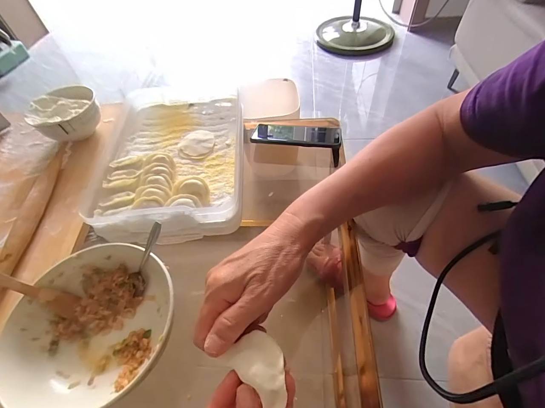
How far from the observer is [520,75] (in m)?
0.235

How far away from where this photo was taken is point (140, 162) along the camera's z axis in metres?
0.489

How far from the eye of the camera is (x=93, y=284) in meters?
0.376

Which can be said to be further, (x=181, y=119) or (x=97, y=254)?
(x=181, y=119)

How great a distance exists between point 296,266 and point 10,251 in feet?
1.383

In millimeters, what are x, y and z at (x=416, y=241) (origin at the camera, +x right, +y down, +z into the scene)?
(191, 50, 387)

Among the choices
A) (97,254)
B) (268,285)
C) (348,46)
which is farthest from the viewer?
(348,46)

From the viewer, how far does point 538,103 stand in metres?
0.221

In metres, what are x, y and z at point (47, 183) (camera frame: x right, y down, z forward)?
(-0.379, -0.034, 0.492)

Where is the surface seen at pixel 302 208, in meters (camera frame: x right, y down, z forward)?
(0.027, 0.004, 0.267)

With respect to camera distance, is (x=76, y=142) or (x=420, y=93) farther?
(x=420, y=93)

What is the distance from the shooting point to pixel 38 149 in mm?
570

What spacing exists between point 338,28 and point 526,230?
6.455 ft

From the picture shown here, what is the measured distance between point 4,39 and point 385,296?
233.4cm

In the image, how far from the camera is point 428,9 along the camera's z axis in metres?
1.689

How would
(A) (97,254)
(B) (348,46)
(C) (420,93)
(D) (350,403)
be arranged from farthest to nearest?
(B) (348,46)
(C) (420,93)
(D) (350,403)
(A) (97,254)

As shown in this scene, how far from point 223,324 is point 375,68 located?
6.401 feet

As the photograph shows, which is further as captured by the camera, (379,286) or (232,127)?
(379,286)

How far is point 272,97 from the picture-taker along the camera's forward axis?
3.441 feet

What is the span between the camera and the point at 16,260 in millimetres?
410

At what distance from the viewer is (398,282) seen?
773 millimetres

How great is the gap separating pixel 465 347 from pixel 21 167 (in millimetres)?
910

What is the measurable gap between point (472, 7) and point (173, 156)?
1.216 metres
